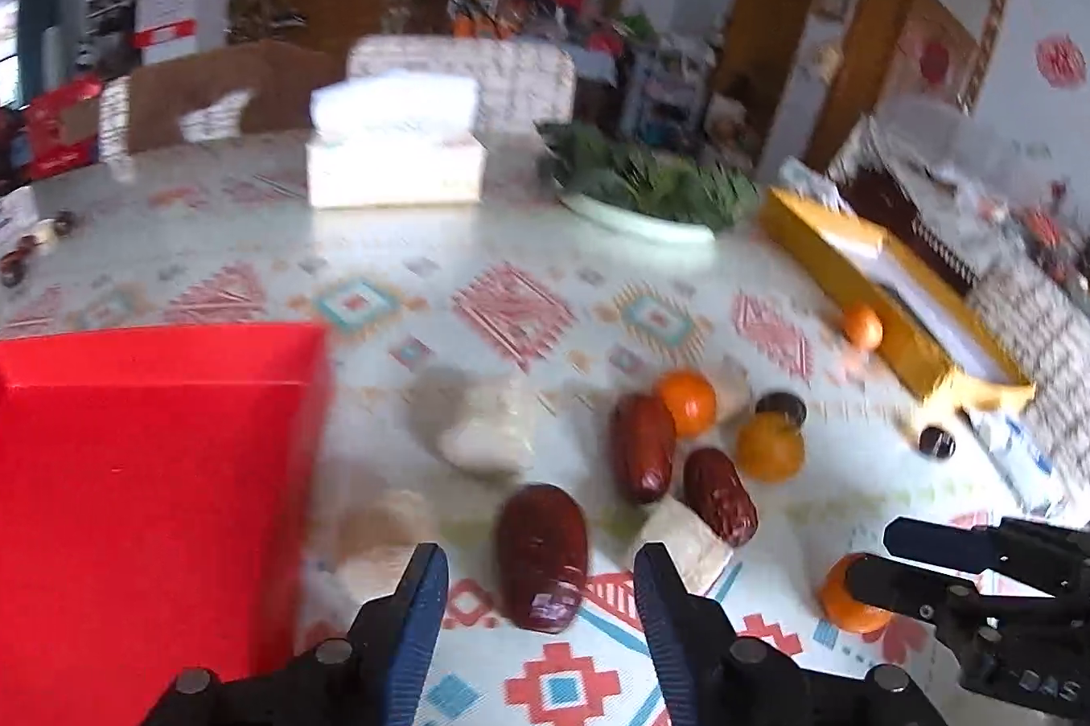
Compute the real length of the large red date located at column 544, row 560. Measure in inches. No need to be exact. Answer in JSON.
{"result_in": 2}
Check whether the width of the large red date located at column 544, row 560 is under 0.5 inches. Answer in JSON.
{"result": false}
